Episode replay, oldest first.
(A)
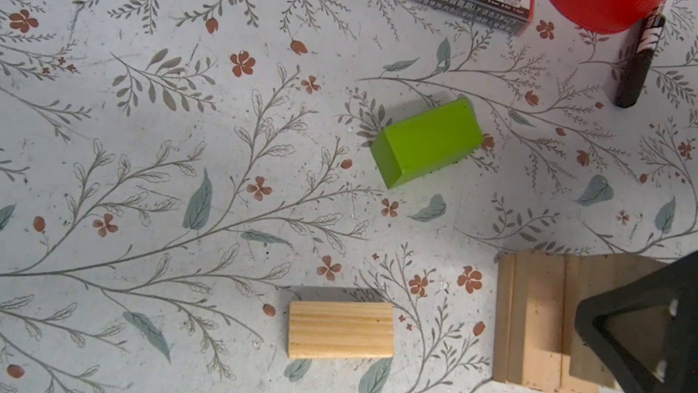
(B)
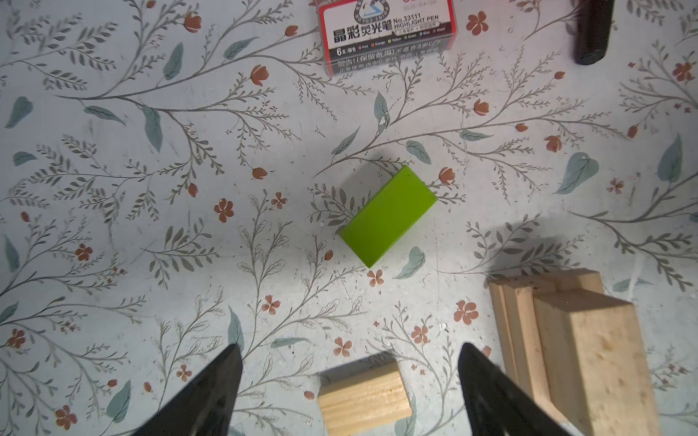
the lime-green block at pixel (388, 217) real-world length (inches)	2.4
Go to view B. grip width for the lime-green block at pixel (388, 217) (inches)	1.2
